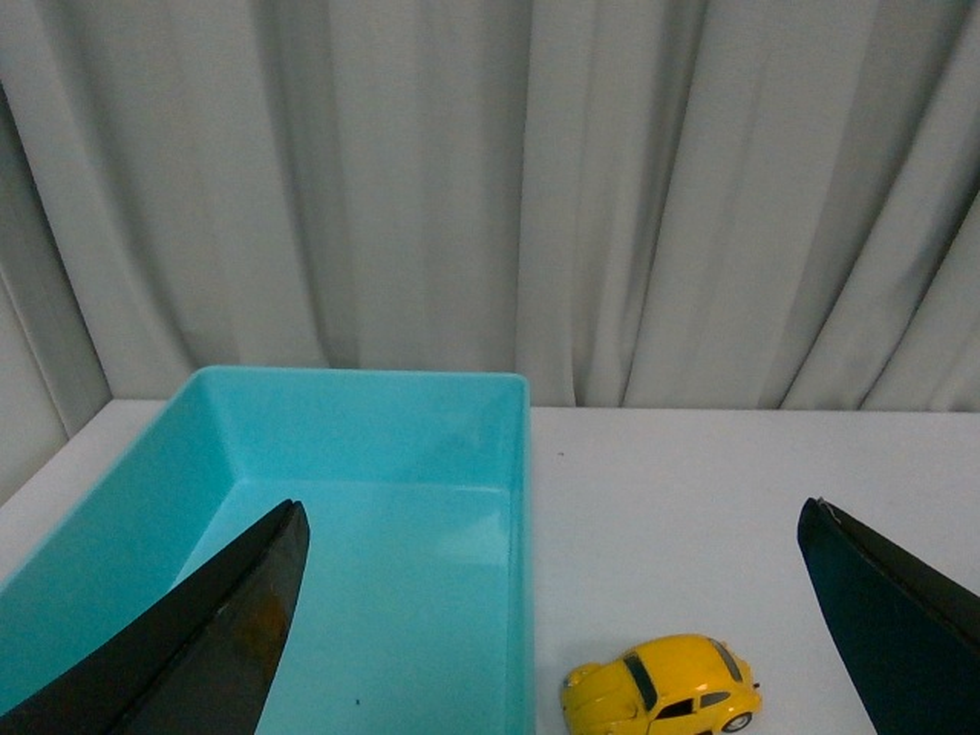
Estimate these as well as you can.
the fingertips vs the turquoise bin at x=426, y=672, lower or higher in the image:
higher
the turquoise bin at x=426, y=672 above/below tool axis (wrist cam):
25 centimetres down
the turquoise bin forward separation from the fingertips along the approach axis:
14 centimetres
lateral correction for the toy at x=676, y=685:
right
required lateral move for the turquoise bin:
left
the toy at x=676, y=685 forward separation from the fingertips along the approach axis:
10 centimetres
